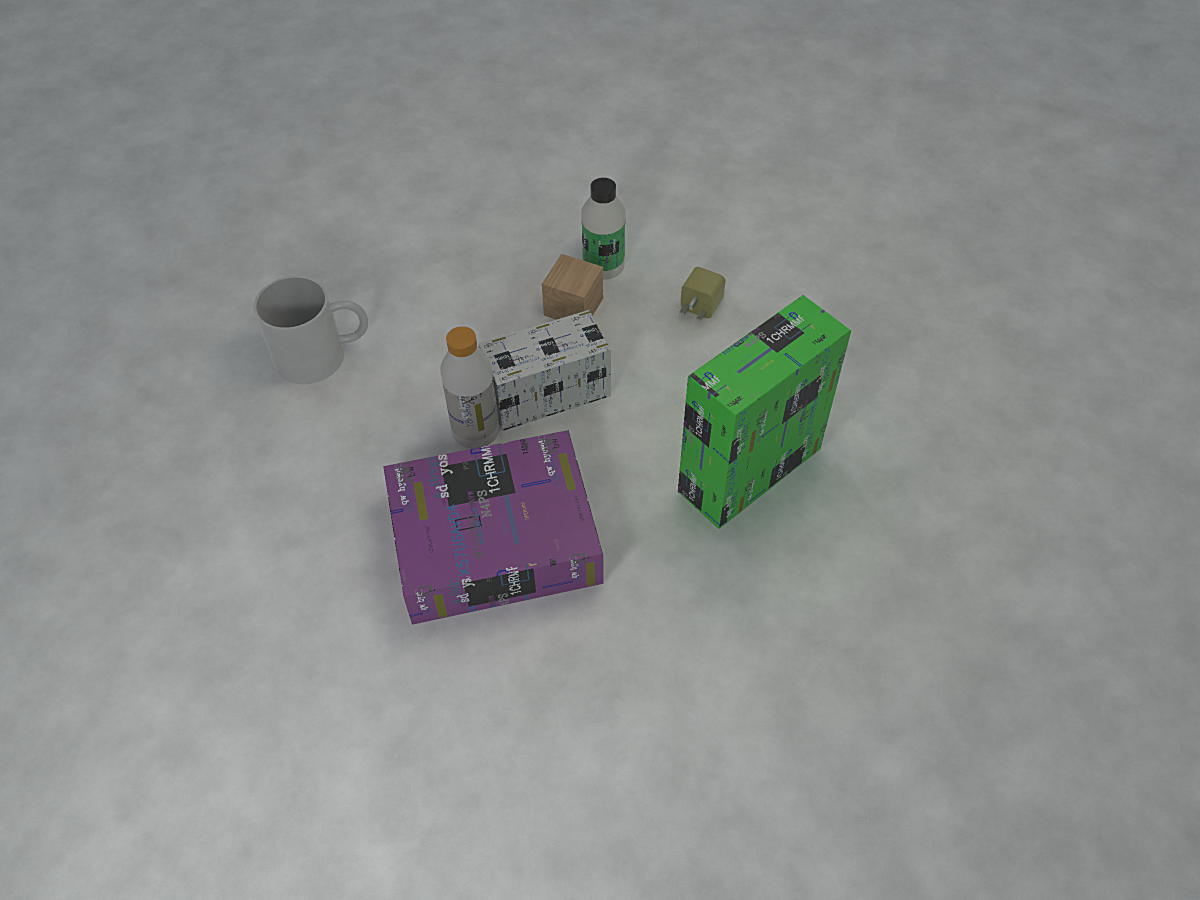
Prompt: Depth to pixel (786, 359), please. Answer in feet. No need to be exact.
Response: Approx. 3 feet

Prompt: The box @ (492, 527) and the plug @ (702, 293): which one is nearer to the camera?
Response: The box

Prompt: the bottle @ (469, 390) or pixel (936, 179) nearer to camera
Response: The bottle @ (469, 390)

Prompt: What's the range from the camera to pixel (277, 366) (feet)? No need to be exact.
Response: Approx. 4 feet

